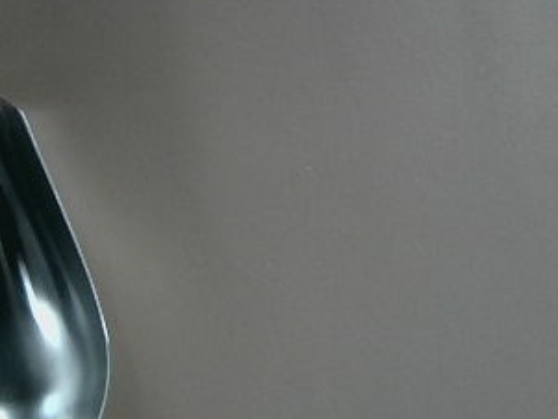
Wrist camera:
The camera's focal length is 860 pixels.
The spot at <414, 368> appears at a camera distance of 34.3 cm.
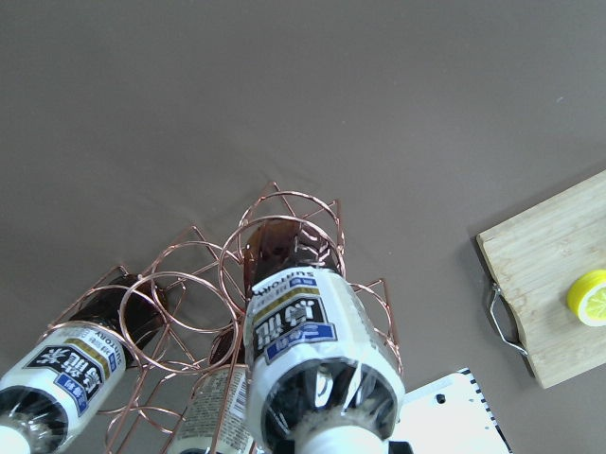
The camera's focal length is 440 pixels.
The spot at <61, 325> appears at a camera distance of 33.9 cm.
